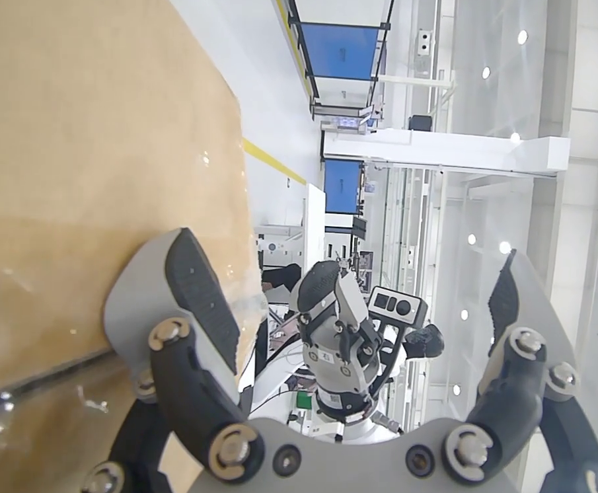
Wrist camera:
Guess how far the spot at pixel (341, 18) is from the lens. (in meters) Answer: In this image, the depth of the spot at pixel (341, 18) is roughly 3.19 meters.
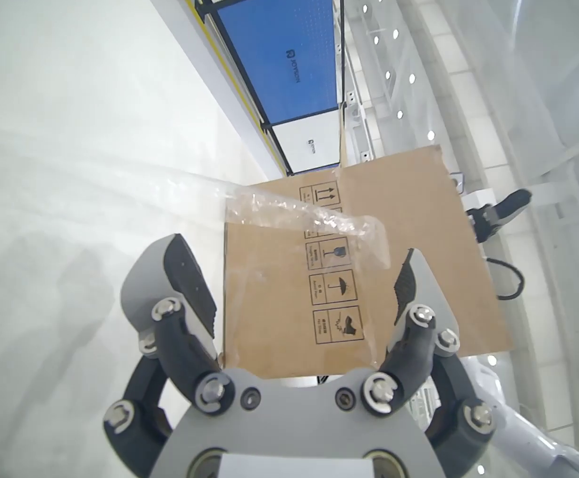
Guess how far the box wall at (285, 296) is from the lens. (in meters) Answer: In this image, the depth of the box wall at (285, 296) is roughly 0.25 meters.
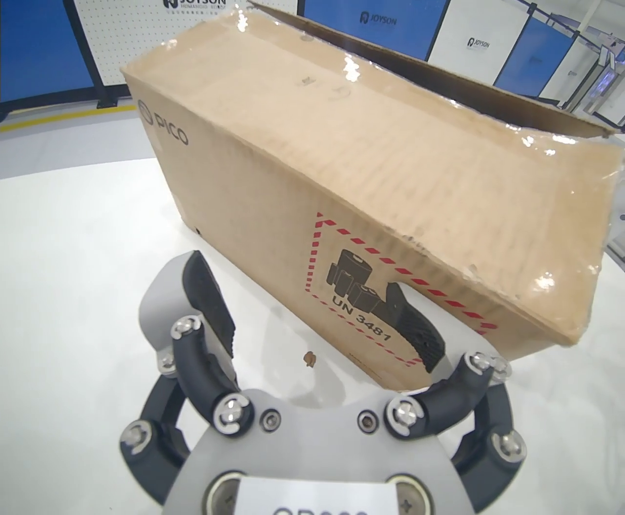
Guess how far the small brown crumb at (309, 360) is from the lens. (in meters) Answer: In this image, the depth of the small brown crumb at (309, 360) is roughly 0.22 meters.
